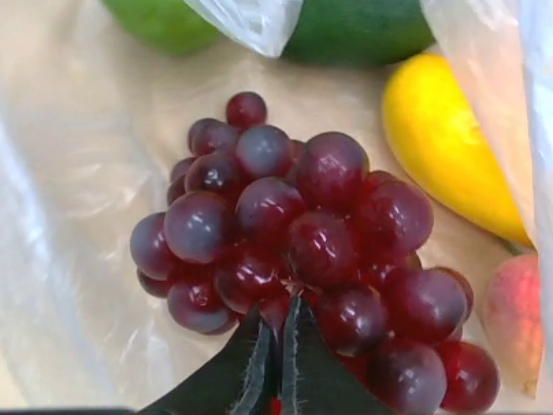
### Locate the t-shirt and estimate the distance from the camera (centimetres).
I don't see any t-shirt in this image.

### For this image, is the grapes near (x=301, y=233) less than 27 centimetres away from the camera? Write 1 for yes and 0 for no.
1

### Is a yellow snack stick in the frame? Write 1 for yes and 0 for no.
0

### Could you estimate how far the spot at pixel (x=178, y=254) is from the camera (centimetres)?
Somewhere near 16.1 centimetres.

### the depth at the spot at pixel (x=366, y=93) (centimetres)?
I'd estimate 27.6 centimetres.

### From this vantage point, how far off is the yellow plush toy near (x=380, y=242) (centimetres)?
I can't spot any yellow plush toy.

